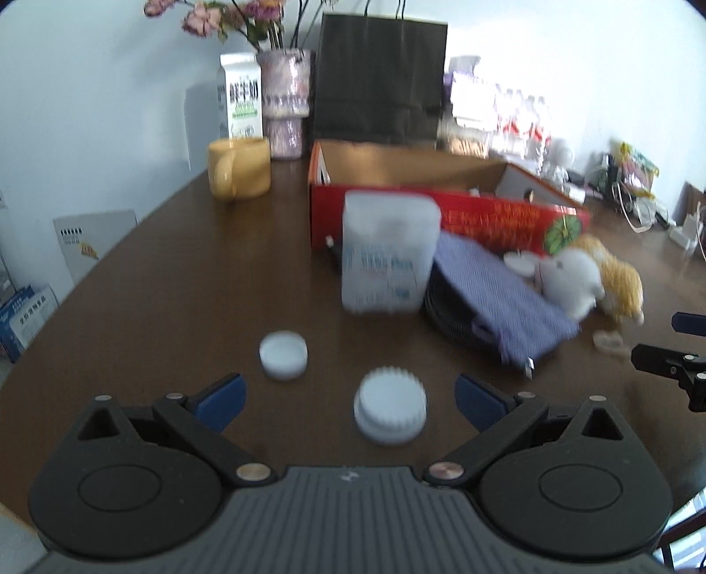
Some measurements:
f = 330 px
[request] From the camera's view, to catch the smooth white cap at (283, 356) before it topples sideways into the ridged white cap at (389, 411), put the support on its left or right side?
[reply] right
[request] Would 'it's to the right of the ridged white cap at (389, 411)' be a correct hint for locating the smooth white cap at (283, 356) in this photo?
[reply] no
